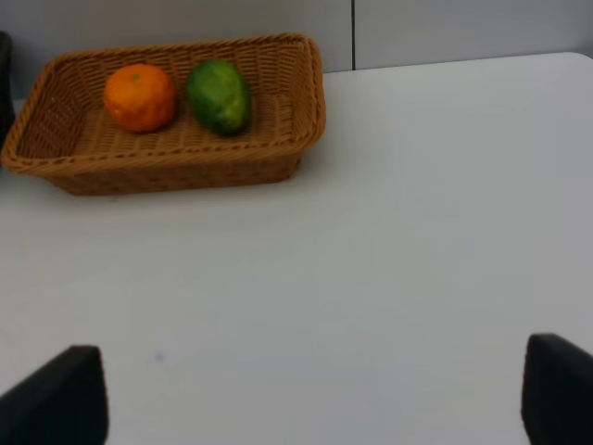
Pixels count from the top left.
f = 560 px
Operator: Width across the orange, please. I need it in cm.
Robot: About 7.2 cm.
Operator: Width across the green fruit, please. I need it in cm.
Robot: About 6.2 cm.
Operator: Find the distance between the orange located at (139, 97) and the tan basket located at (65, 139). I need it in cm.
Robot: About 9.3 cm.
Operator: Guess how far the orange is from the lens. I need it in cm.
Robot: About 56.9 cm.
